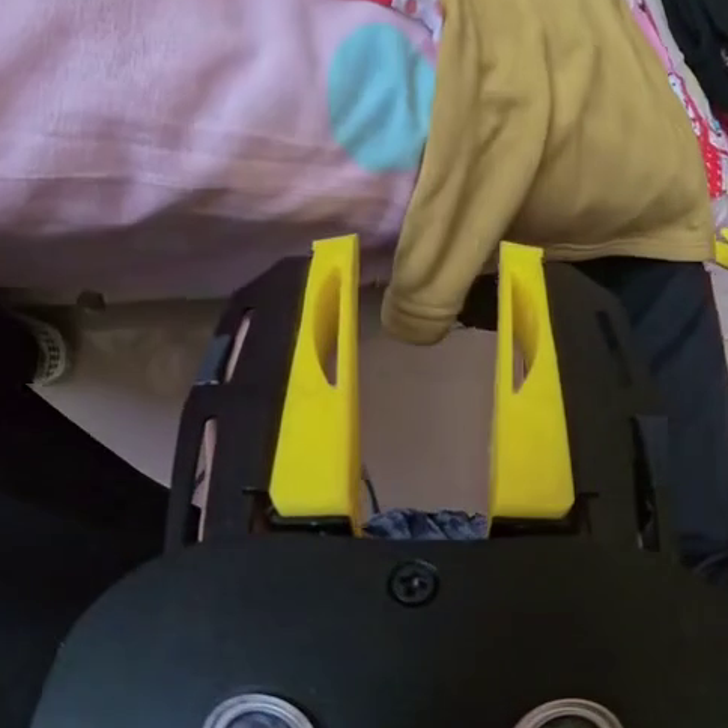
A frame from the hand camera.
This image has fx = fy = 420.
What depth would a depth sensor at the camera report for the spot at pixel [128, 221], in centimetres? 15.2 cm.
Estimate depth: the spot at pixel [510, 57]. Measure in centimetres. 19.4 cm.
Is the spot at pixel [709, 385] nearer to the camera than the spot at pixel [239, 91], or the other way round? The spot at pixel [239, 91].
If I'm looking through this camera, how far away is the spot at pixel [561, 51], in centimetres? 21.3 cm.
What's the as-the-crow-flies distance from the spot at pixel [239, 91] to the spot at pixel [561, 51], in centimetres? 22.7 cm.
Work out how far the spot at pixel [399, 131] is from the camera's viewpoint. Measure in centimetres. 17.5 cm.
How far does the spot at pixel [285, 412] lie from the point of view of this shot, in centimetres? 8.3 cm.
